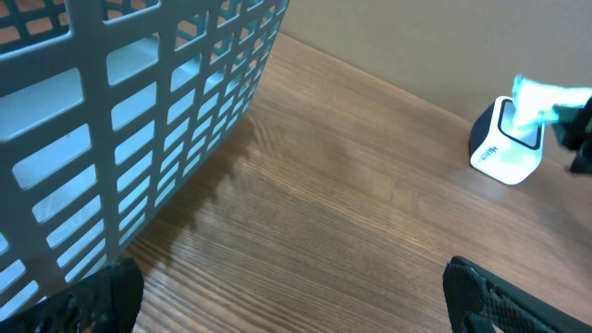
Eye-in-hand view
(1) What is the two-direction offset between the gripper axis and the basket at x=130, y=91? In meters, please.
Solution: Left 0.064 m; up 0.048 m
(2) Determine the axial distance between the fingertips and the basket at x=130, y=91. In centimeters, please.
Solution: 4.6 cm
